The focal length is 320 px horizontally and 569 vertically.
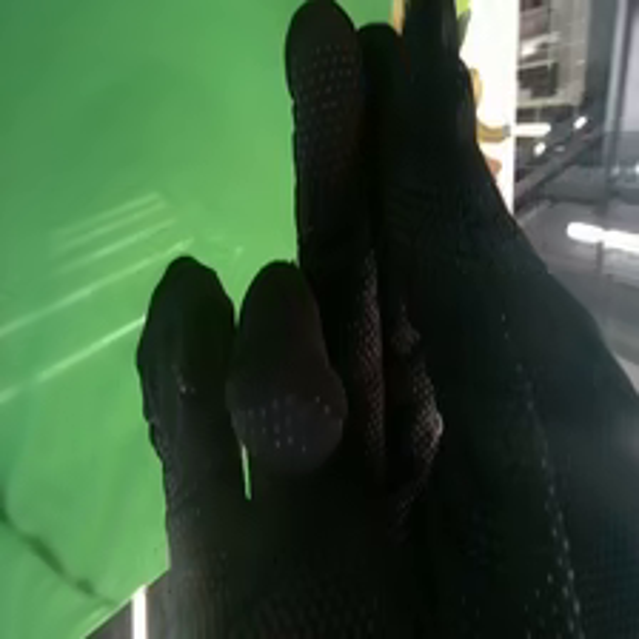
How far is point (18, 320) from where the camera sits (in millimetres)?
898

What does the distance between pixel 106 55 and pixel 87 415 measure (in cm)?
62.1

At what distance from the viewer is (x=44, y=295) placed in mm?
912

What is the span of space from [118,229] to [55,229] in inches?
6.01

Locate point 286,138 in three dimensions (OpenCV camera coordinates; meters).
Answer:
(-0.123, -0.345, 1.106)

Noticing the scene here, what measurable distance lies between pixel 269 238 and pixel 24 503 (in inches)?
35.18

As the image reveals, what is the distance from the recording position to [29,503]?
0.999m

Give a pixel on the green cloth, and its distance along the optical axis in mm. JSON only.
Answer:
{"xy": [135, 186], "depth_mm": 940}

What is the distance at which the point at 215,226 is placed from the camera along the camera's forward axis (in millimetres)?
1050

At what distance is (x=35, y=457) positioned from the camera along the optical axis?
98.2 centimetres

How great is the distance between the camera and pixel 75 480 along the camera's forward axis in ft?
3.430

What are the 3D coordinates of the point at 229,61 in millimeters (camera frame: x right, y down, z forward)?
(-283, -438, 976)

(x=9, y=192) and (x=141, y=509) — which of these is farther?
(x=141, y=509)

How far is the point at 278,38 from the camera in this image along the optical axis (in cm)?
103.4

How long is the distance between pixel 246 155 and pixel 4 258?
67.0 centimetres

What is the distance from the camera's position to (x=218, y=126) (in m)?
0.998
